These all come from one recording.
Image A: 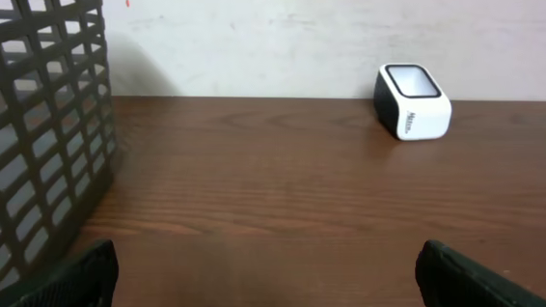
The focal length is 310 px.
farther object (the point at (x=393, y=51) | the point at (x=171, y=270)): the point at (x=393, y=51)
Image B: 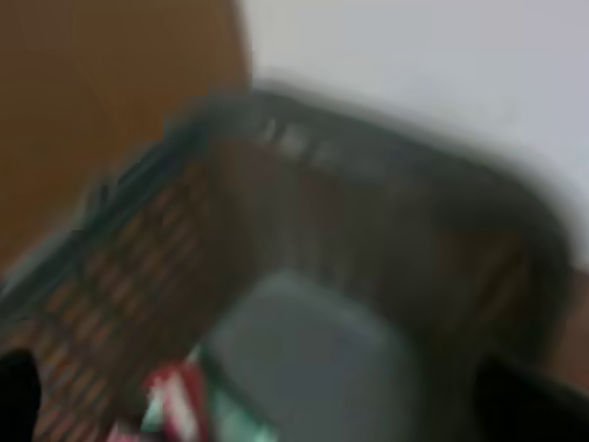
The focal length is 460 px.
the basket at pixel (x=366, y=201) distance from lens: 0.375 meters
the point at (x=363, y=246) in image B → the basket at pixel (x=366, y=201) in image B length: 0.056 meters
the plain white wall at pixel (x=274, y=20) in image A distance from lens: 0.540 meters
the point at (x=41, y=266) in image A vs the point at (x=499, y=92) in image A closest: the point at (x=41, y=266) in image A
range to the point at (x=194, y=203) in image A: 0.360 meters
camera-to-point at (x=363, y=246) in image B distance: 0.416 meters
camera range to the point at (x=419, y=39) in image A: 0.576 meters
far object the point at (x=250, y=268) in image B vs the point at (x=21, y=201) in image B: the point at (x=250, y=268) in image B
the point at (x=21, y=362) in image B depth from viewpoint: 0.085 meters
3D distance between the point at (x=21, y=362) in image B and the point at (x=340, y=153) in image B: 0.294 meters
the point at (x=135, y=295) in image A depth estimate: 0.265 meters
